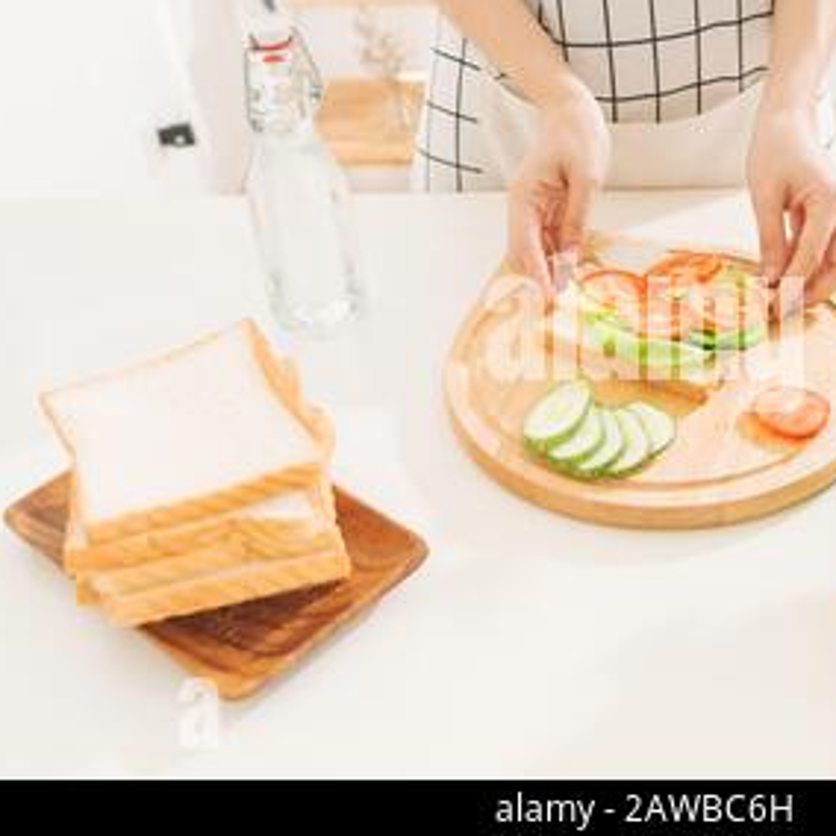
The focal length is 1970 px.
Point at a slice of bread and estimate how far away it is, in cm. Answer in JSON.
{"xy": [186, 437], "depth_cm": 100.6}
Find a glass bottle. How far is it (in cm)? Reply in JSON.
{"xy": [298, 189], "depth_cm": 116.6}
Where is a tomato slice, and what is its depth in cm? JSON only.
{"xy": [728, 304], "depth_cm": 115.2}
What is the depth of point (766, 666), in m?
0.946
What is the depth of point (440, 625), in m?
0.974
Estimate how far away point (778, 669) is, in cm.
94.5
